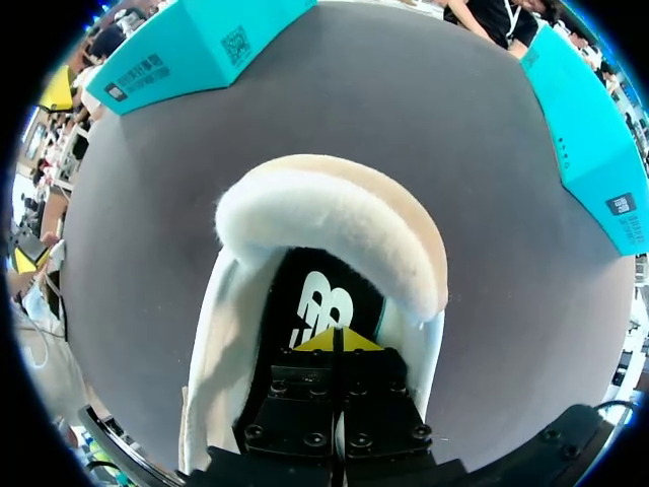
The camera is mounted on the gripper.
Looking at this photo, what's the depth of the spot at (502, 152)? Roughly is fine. 15 centimetres
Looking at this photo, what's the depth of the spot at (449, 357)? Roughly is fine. 13 centimetres
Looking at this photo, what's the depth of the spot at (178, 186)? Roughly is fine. 16 centimetres
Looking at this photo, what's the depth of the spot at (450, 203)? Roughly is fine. 15 centimetres
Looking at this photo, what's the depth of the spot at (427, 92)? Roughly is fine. 16 centimetres
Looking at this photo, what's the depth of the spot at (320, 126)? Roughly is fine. 16 centimetres
